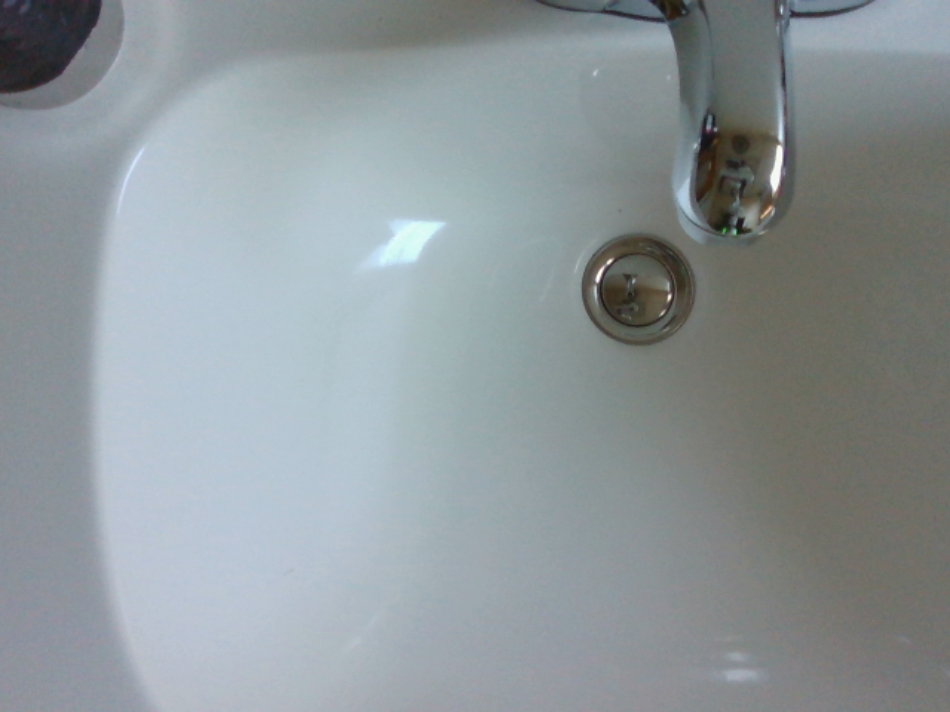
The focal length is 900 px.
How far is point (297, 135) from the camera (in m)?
0.344
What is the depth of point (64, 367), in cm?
31.6
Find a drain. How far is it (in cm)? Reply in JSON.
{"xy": [639, 281], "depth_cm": 45.4}
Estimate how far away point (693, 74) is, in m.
0.262
